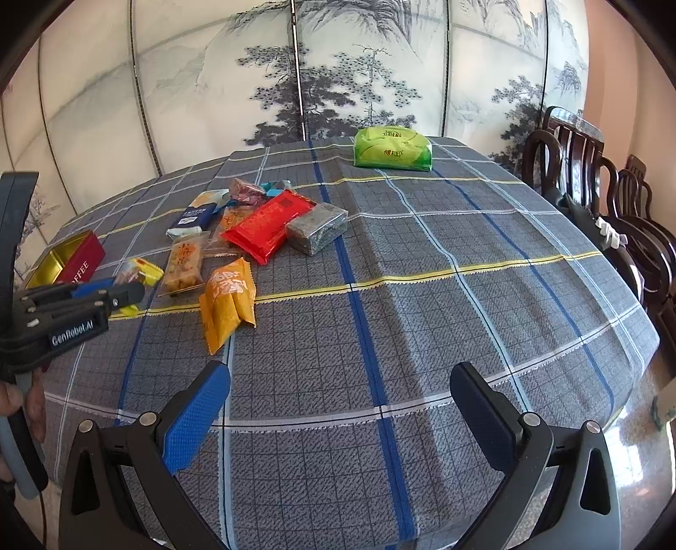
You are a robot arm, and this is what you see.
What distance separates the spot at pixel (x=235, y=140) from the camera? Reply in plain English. It's about 65.7 cm away.
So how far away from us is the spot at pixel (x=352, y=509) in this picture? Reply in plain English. Looks like 10.8 cm.
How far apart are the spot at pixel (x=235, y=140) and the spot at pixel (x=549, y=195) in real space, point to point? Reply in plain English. That's roughly 108.9 cm.
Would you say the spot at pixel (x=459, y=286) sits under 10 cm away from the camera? no
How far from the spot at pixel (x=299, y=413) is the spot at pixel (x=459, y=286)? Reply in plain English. Best guess: 17.4 cm.
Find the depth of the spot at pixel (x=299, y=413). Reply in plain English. I'd estimate 15.3 cm.
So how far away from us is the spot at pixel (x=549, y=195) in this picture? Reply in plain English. The camera is 67.2 cm from the spot at pixel (x=549, y=195).
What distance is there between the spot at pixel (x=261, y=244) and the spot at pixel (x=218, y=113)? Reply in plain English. Close to 63.4 cm.
